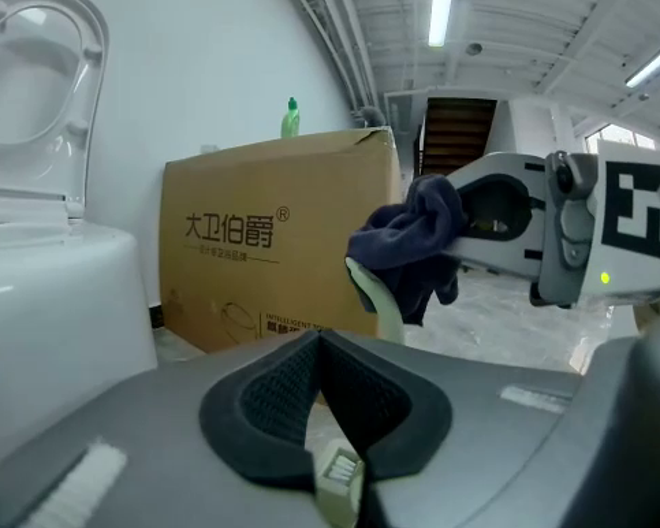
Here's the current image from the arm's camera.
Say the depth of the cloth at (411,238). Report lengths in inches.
5.7 in
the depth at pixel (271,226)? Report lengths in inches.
17.8 in
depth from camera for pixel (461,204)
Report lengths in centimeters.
13.5 cm
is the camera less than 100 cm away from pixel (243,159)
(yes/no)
yes
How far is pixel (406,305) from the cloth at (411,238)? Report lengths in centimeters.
7.5 cm
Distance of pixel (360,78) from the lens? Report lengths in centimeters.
203.2 cm
